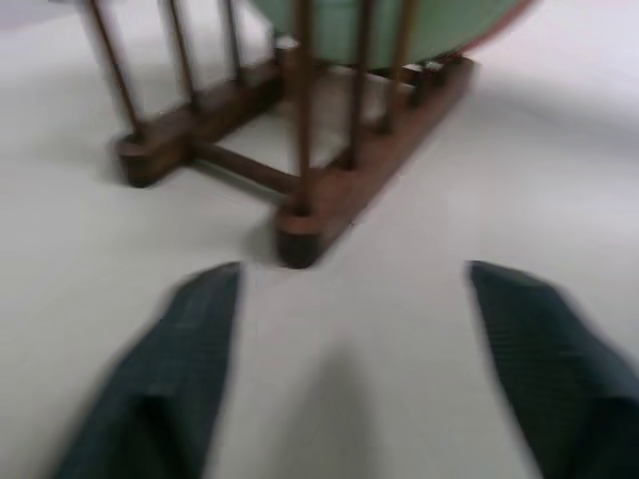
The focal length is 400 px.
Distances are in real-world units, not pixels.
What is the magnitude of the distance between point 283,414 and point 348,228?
9.3 cm

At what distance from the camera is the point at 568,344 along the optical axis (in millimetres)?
66

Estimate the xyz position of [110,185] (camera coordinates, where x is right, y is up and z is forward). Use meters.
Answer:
(-0.109, 0.029, 0.204)

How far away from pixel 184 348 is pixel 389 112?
17.1 cm

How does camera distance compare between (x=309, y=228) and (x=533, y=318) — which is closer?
(x=533, y=318)

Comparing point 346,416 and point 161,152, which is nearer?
point 346,416

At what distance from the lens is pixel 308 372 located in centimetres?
12.8

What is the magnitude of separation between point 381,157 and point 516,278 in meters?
0.12

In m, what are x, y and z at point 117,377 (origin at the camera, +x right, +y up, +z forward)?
(-0.032, -0.021, 0.061)

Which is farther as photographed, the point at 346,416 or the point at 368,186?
the point at 368,186

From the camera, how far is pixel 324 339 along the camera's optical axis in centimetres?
13.8

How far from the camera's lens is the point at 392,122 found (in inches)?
8.09

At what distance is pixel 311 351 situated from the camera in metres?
0.13

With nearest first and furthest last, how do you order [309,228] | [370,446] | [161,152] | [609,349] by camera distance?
1. [609,349]
2. [370,446]
3. [309,228]
4. [161,152]

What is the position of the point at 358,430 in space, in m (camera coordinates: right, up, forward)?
(0.011, -0.055, 0.114)

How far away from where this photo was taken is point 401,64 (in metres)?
0.18

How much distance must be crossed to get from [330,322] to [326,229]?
38 mm

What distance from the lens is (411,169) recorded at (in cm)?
22.1

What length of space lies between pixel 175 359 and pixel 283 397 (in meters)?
0.07

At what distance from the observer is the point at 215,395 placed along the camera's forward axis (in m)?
0.08

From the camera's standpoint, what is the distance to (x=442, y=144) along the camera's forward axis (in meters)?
0.24

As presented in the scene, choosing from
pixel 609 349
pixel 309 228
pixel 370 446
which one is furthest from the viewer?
pixel 309 228

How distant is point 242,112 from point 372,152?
96 mm
